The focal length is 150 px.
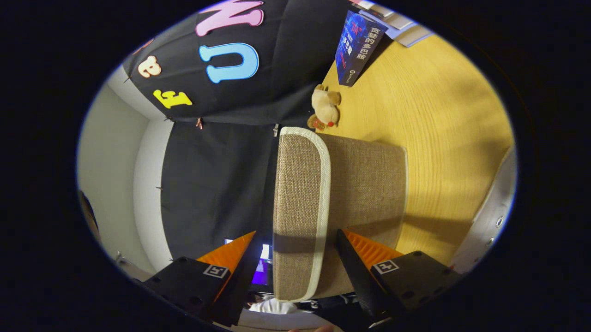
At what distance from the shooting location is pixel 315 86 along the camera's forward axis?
726mm

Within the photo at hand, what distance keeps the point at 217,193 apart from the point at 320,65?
1183 mm

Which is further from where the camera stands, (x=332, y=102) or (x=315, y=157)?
(x=332, y=102)

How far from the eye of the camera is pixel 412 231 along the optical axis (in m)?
0.15

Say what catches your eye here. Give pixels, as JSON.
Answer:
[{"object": "wooden table", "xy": [443, 138]}]

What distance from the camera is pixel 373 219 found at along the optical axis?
160 mm

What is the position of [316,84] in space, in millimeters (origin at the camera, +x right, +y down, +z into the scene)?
(91, -561, 710)

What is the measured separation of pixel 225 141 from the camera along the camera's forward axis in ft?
3.78

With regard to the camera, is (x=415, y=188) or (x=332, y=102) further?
(x=332, y=102)

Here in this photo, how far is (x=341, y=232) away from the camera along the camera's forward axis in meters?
0.14

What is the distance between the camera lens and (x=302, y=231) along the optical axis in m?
0.14

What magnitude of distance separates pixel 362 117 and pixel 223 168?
109.6 centimetres

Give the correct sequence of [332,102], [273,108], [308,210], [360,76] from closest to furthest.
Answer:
[308,210] → [360,76] → [332,102] → [273,108]

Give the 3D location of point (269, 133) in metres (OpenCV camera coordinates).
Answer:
(-0.239, -0.350, 1.145)

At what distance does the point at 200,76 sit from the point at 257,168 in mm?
869

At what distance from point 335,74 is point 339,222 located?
23.16 inches

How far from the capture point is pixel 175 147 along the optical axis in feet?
3.85

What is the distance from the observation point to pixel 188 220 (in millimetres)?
989
